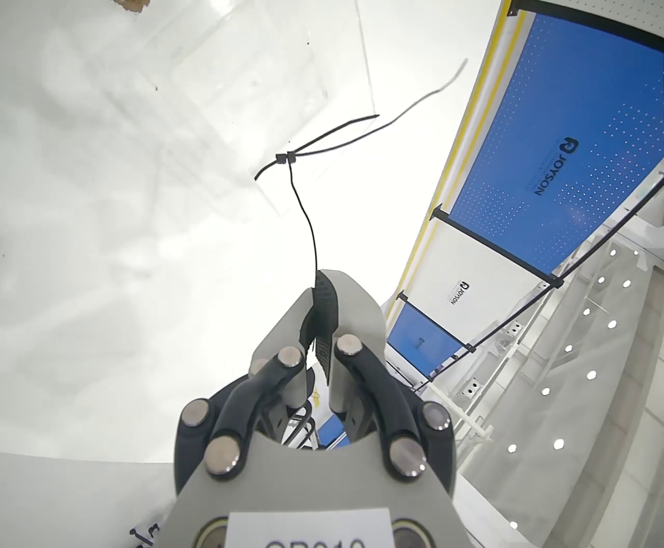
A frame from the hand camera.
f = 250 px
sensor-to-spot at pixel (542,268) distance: 73.9 inches
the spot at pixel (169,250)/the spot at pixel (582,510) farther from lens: the spot at pixel (582,510)
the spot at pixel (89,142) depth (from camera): 4.6 inches
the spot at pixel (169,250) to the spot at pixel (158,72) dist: 4.3 inches
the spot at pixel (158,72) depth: 4.8 inches
